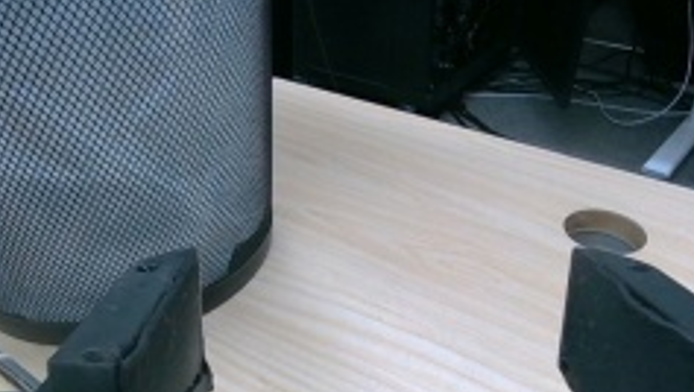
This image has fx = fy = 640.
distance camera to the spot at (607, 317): 8.9 cm
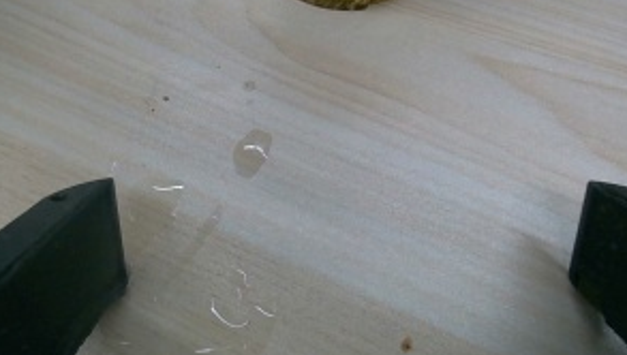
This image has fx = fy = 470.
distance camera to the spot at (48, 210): 6.9 cm
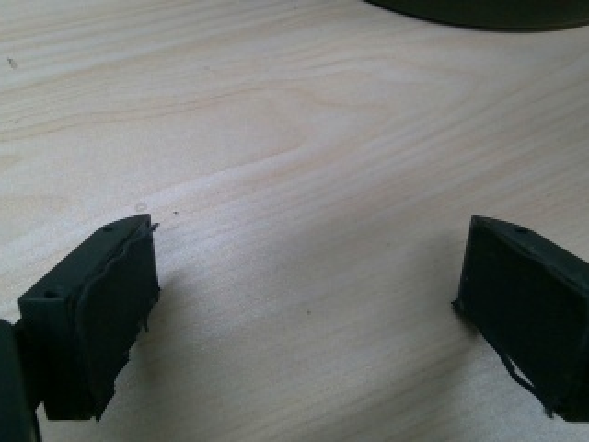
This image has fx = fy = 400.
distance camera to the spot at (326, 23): 15.7 cm
